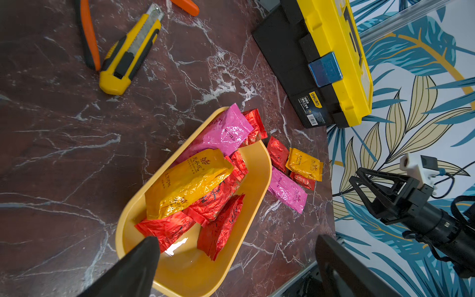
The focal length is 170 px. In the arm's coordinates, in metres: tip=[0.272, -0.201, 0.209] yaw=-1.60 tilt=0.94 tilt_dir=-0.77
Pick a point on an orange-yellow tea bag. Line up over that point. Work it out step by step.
Orange-yellow tea bag: at (188, 181)
Spot straight below the gripper: (155, 209)
Offset right in the picture ≈ 0.030 m
Offset up in the picture ≈ 0.031 m
Picture right, in the arm's axes = (cos(yaw), sin(yaw)) = (cos(-1.60), sin(-1.60)) = (-0.029, -1.000)
Picture up, in the arm's axes = (-sin(yaw), cos(yaw)) = (1.000, -0.029)
Move = offset right × picture right + offset up × picture up = 0.030 × (-0.029, -1.000) + 0.031 × (1.000, -0.029) = (0.030, -0.031) m
New position = tip + move = (0.272, -0.201) + (0.030, -0.031) = (0.302, -0.232) m
Length of the move = √(0.030² + (-0.031)²) = 0.043 m
Already lined up (within 0.02 m)? 0.043 ≥ 0.02, so no
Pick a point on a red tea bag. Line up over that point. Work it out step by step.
Red tea bag: at (213, 237)
Spot straight below the gripper: (155, 209)
Offset right in the picture ≈ 0.088 m
Offset up in the picture ≈ -0.049 m
Picture right, in the arm's axes = (cos(yaw), sin(yaw)) = (cos(-1.60), sin(-1.60)) = (-0.029, -1.000)
Picture up, in the arm's axes = (-sin(yaw), cos(yaw)) = (1.000, -0.029)
Move = offset right × picture right + offset up × picture up = 0.088 × (-0.029, -1.000) + (-0.049) × (1.000, -0.029) = (-0.052, -0.087) m
New position = tip + move = (0.272, -0.201) + (-0.052, -0.087) = (0.220, -0.288) m
Length of the move = √((-0.052)² + (-0.087)²) = 0.101 m
Already lined up (within 0.02 m)? 0.101 ≥ 0.02, so no
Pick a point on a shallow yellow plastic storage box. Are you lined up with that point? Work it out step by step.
Shallow yellow plastic storage box: at (188, 274)
Spot straight below the gripper: (155, 209)
Offset right in the picture ≈ 0.060 m
Offset up in the picture ≈ -0.095 m
Picture right, in the arm's axes = (cos(yaw), sin(yaw)) = (cos(-1.60), sin(-1.60)) = (-0.029, -1.000)
Picture up, in the arm's axes = (-sin(yaw), cos(yaw)) = (1.000, -0.029)
Move = offset right × picture right + offset up × picture up = 0.060 × (-0.029, -1.000) + (-0.095) × (1.000, -0.029) = (-0.097, -0.057) m
New position = tip + move = (0.272, -0.201) + (-0.097, -0.057) = (0.175, -0.258) m
Length of the move = √((-0.097)² + (-0.057)²) = 0.113 m
Lined up (within 0.02 m)? 0.113 ≥ 0.02, so no
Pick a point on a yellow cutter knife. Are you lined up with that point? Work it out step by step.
Yellow cutter knife: at (126, 56)
Spot straight below the gripper: (155, 209)
Offset right in the picture ≈ -0.042 m
Offset up in the picture ≈ 0.186 m
Picture right, in the arm's axes = (cos(yaw), sin(yaw)) = (cos(-1.60), sin(-1.60)) = (-0.029, -1.000)
Picture up, in the arm's axes = (-sin(yaw), cos(yaw)) = (1.000, -0.029)
Move = offset right × picture right + offset up × picture up = -0.042 × (-0.029, -1.000) + 0.186 × (1.000, -0.029) = (0.187, 0.037) m
New position = tip + move = (0.272, -0.201) + (0.187, 0.037) = (0.459, -0.164) m
Length of the move = √(0.187² + 0.037²) = 0.191 m
Lined up (within 0.02 m)? 0.191 ≥ 0.02, so no
